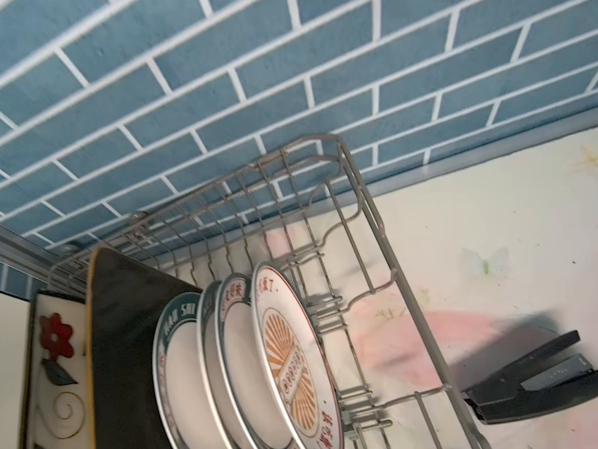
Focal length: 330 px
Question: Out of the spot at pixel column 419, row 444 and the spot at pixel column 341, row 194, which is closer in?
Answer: The spot at pixel column 419, row 444 is the nearer one.

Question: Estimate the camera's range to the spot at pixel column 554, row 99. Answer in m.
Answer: Roughly 0.458 metres from the viewpoint.

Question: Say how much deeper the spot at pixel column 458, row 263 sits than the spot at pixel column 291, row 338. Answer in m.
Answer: 0.075 metres more distance.

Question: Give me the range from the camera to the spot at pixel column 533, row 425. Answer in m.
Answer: About 0.336 metres.

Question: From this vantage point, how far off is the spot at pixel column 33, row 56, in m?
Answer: Maybe 0.251 metres.

